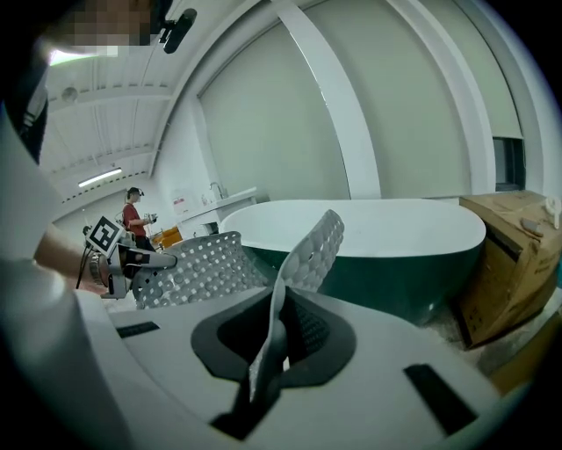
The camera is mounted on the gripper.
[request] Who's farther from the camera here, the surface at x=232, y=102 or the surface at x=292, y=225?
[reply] the surface at x=232, y=102
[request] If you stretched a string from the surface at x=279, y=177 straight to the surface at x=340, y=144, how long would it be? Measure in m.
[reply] 0.64m
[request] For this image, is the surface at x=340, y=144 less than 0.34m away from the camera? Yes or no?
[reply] no
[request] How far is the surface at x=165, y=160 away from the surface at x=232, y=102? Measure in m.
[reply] 2.35m
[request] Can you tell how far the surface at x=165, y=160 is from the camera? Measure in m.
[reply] 2.28m
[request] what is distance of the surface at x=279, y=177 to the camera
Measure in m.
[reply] 1.26m
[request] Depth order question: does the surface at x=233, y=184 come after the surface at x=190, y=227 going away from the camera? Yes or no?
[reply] yes
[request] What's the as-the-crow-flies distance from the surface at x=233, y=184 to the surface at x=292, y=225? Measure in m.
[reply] 1.08m
